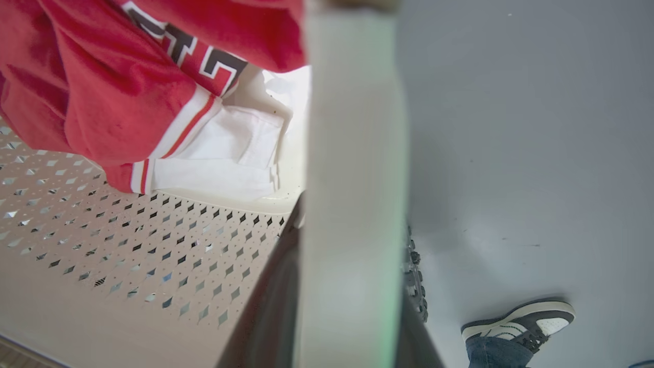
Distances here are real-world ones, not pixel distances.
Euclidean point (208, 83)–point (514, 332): 0.367 m
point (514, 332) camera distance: 0.248 m
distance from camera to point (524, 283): 0.252 m
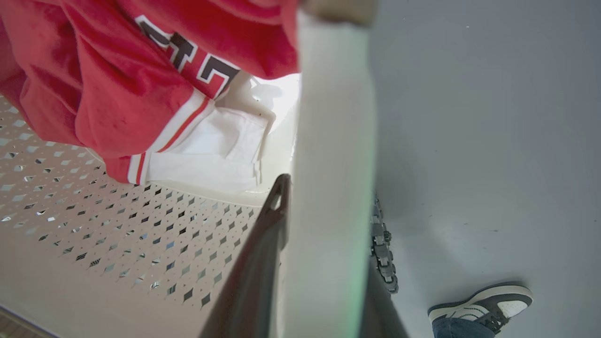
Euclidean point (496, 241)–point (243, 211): 0.294 m
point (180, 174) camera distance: 0.256 m
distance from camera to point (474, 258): 0.261 m
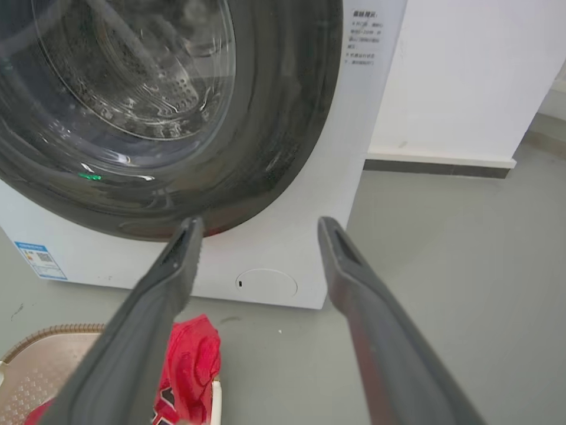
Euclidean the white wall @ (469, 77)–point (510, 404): 0.788 m
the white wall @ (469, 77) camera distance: 0.847 m
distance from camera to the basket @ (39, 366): 0.396 m
